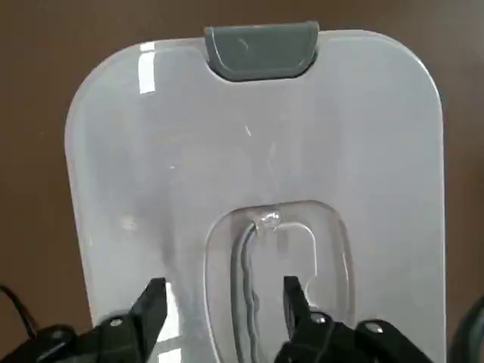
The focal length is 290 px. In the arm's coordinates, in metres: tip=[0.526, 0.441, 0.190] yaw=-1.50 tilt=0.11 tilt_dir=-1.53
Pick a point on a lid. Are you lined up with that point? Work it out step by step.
Lid: pixel (219, 185)
Going straight down, the gripper lands at: (224, 264)
Gap right in the picture ≈ -0.003 m
Gap up in the picture ≈ 0.049 m
Picture right, in the arm's axes = (cos(yaw), sin(yaw)) = (cos(-1.50), sin(-1.50)) = (0.071, -0.997)
Picture up, in the arm's axes = (-sin(yaw), cos(yaw)) = (0.997, 0.071)
Move = gap right × picture right + gap up × picture up = -0.003 × (0.071, -0.997) + 0.049 × (0.997, 0.071) = (0.049, 0.006) m
New position = tip + move = (0.526, 0.441) + (0.049, 0.006) = (0.575, 0.447) m
Distance to move = √(0.049² + 0.006²) = 0.049 m
Lined up (within 0.02 m)? 0.049 ≥ 0.02, so no
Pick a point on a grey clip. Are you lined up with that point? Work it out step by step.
Grey clip: pixel (255, 52)
Going straight down, the gripper lands at: (224, 264)
Gap right in the picture ≈ 0.019 m
Gap up in the picture ≈ 0.126 m
Picture right, in the arm's axes = (cos(yaw), sin(yaw)) = (cos(-1.50), sin(-1.50)) = (0.071, -0.997)
Picture up, in the arm's axes = (-sin(yaw), cos(yaw)) = (0.997, 0.071)
Move = gap right × picture right + gap up × picture up = 0.019 × (0.071, -0.997) + 0.126 × (0.997, 0.071) = (0.127, -0.010) m
New position = tip + move = (0.526, 0.441) + (0.127, -0.010) = (0.653, 0.431) m
Distance to move = √(0.127² + (-0.010)²) = 0.127 m
Lined up (within 0.02 m)? 0.127 ≥ 0.02, so no
